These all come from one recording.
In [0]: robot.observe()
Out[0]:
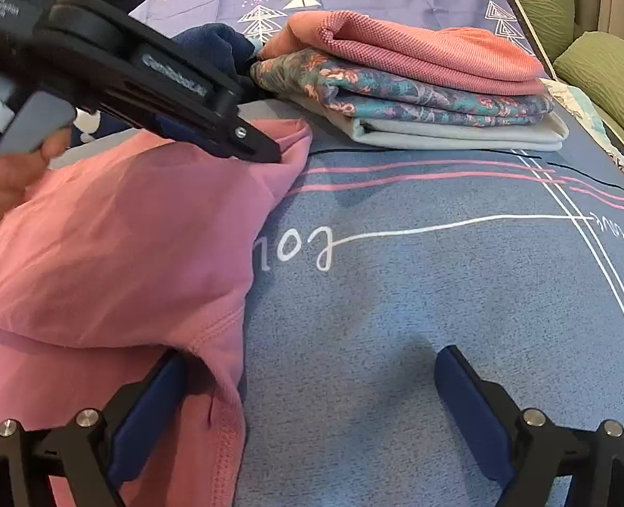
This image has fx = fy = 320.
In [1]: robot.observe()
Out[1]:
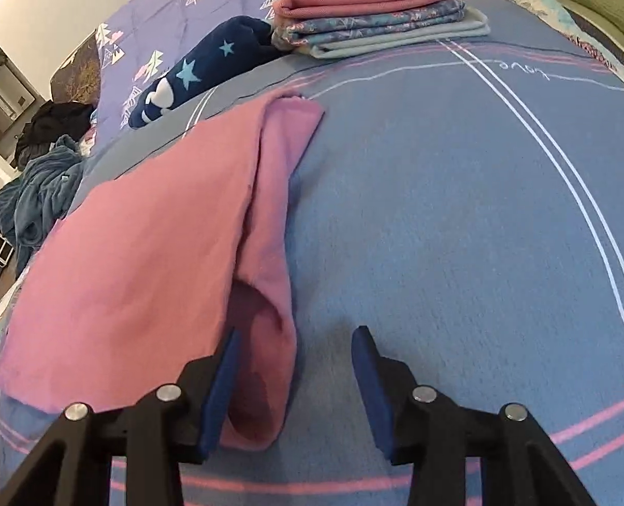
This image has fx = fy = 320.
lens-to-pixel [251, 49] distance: 0.405 meters.
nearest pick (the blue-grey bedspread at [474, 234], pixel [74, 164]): The blue-grey bedspread at [474, 234].
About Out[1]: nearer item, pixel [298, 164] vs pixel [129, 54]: Pixel [298, 164].
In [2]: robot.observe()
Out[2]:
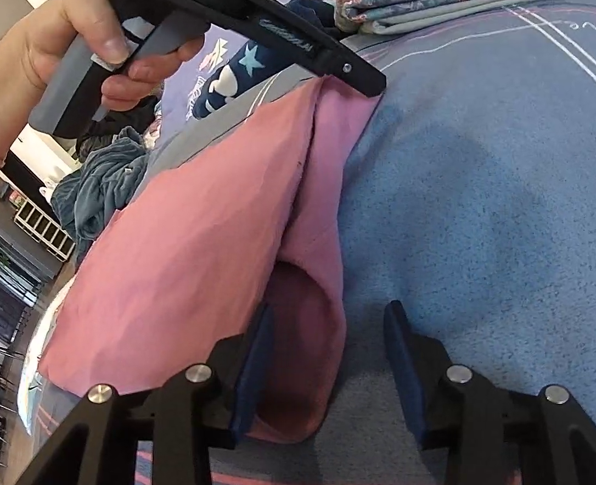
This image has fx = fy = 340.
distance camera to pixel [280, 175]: 0.168 meters.
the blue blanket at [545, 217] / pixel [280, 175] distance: 0.124 meters.
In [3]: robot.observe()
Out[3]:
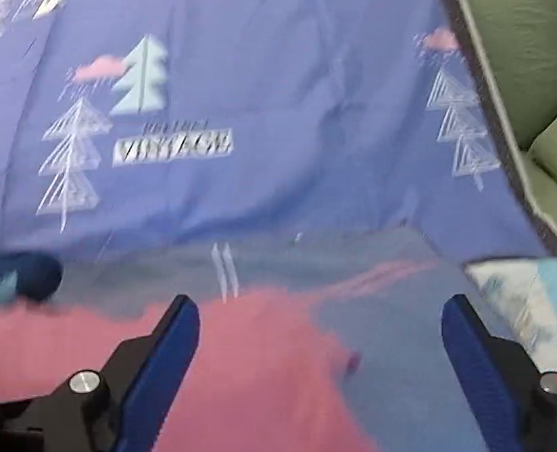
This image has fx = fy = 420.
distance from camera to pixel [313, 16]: 0.654 meters.
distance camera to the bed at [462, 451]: 0.243 meters.
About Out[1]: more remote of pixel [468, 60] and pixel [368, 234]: Pixel [468, 60].
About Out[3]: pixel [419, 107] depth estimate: 0.615 meters.
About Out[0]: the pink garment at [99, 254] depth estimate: 0.127 meters.
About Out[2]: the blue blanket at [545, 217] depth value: 0.105 meters.
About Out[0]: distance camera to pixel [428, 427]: 0.087 meters.
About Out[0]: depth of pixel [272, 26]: 0.556 meters.
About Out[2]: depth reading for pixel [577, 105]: 0.121 meters.
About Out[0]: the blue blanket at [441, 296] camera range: 0.120 meters.
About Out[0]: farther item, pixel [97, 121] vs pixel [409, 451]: Pixel [97, 121].
